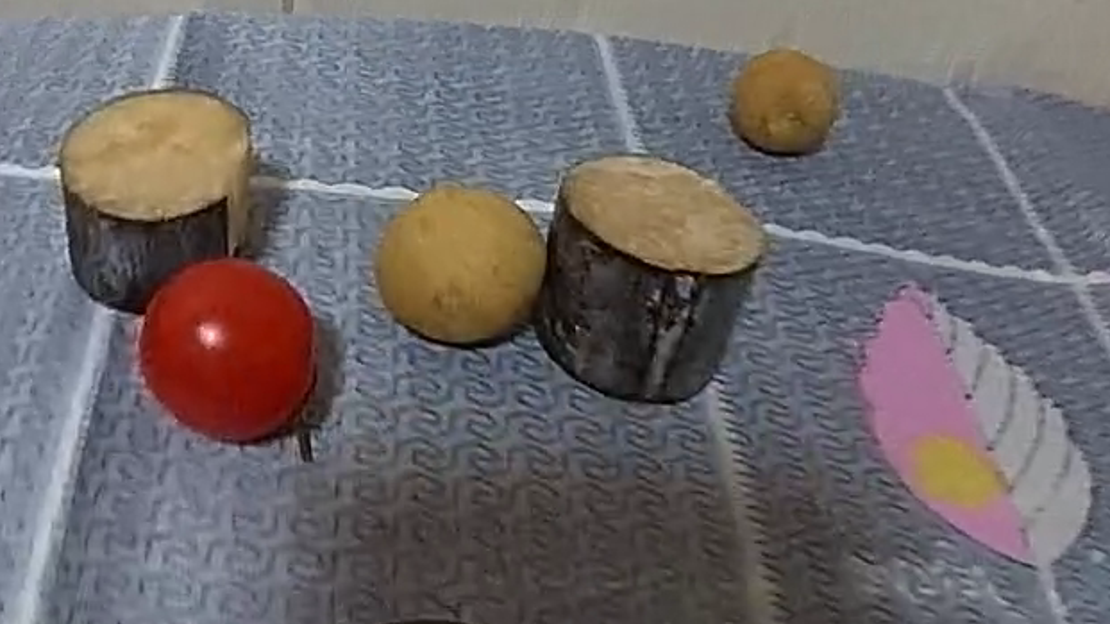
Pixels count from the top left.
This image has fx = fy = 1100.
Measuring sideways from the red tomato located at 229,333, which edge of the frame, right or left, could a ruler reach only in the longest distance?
right
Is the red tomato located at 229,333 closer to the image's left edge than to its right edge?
yes
